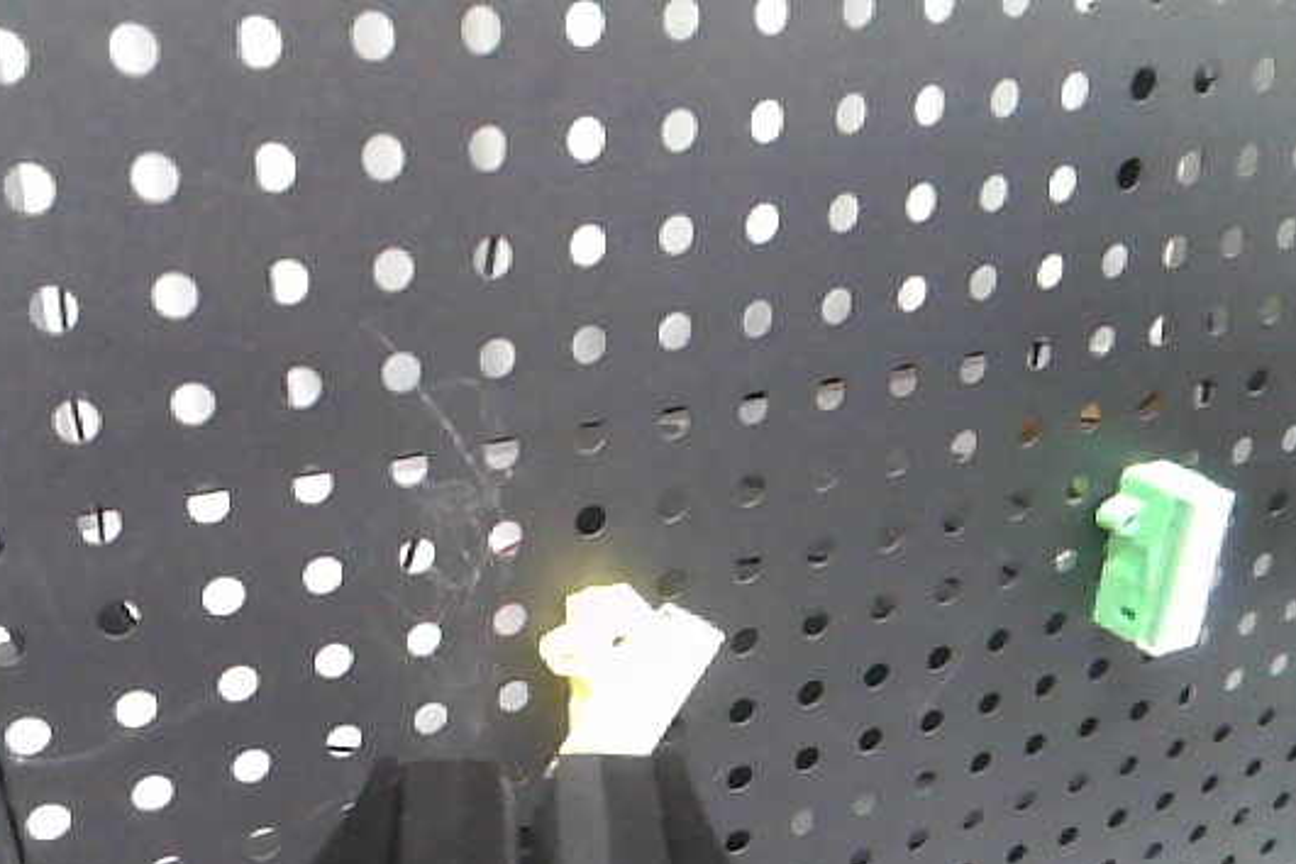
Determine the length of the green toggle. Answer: 3.8 cm, roughly.
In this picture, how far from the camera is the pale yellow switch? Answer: Depth: 20.8 cm.
